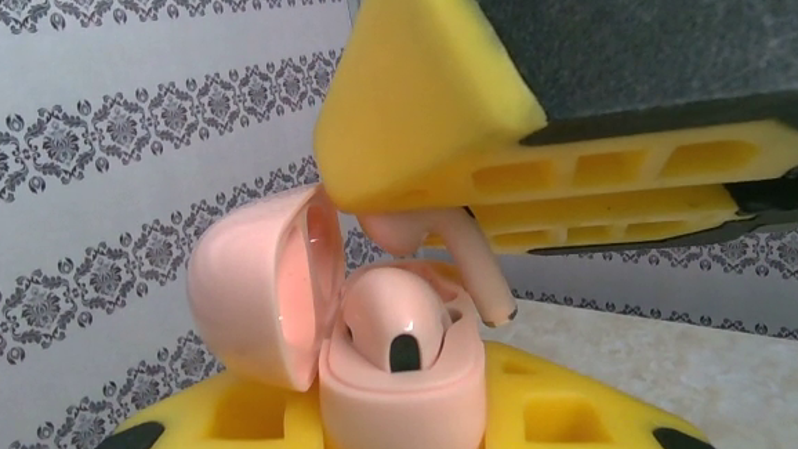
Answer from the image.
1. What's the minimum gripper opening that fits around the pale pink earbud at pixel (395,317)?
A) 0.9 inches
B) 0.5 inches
B) 0.5 inches
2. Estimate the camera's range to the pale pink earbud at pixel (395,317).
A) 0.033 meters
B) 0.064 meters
B) 0.064 meters
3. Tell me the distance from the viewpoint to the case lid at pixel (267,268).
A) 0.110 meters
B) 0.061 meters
B) 0.061 meters
